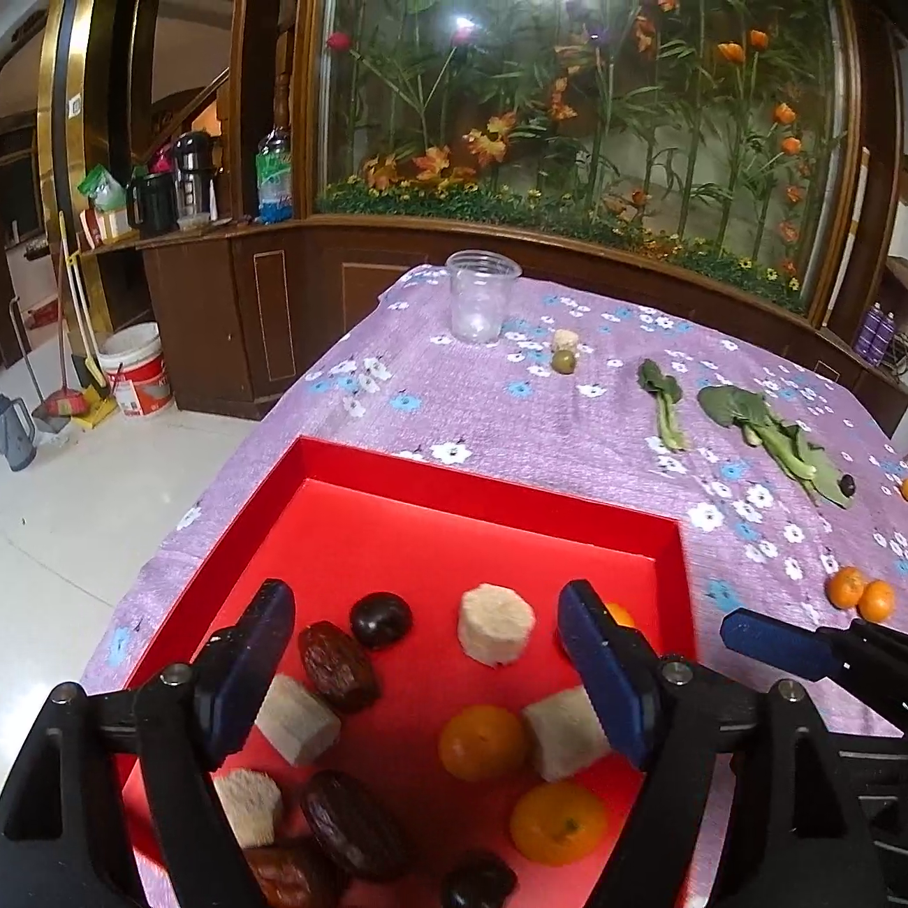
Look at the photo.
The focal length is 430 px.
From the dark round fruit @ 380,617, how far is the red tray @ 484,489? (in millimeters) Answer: Roughly 95 mm.
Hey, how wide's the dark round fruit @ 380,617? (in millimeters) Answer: It measures about 28 mm.
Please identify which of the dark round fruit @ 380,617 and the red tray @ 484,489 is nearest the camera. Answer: the dark round fruit
